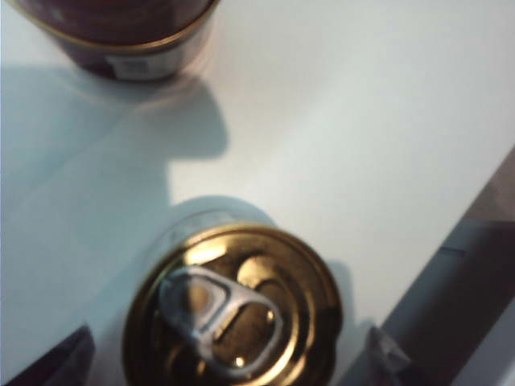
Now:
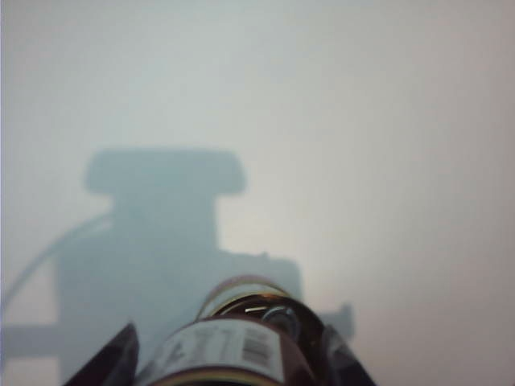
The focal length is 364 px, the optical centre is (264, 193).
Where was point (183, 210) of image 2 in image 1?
out of view
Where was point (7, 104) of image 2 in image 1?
out of view
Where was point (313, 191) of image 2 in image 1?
out of view
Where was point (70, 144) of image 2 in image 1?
out of view
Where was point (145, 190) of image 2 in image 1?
out of view
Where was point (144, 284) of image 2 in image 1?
out of view
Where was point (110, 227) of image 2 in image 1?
out of view
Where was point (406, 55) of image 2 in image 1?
out of view
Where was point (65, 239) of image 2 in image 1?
out of view
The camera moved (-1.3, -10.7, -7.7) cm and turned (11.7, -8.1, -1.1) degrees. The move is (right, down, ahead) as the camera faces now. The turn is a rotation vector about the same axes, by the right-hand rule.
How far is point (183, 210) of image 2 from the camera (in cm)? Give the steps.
Match in image 1: out of view, so can't triangulate
Depth by eye ≈ 20.2 cm
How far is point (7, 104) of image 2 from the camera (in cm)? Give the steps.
Match in image 1: out of view, so can't triangulate
Depth by eye ≈ 20.0 cm
